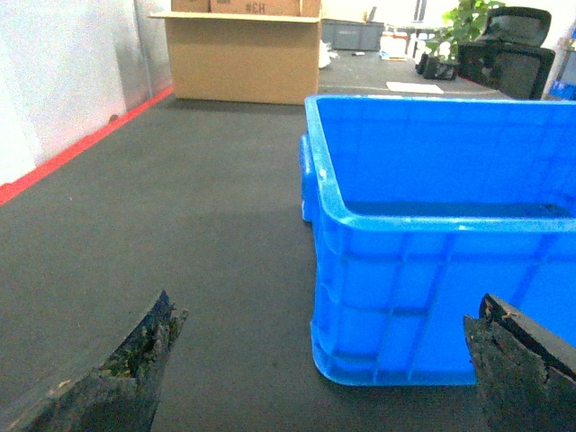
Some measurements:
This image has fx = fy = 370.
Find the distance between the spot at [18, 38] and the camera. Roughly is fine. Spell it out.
Sixty-seven centimetres.
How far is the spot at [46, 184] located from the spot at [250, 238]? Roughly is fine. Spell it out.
Forty-one centimetres.
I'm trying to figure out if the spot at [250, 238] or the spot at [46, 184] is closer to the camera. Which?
The spot at [250, 238].
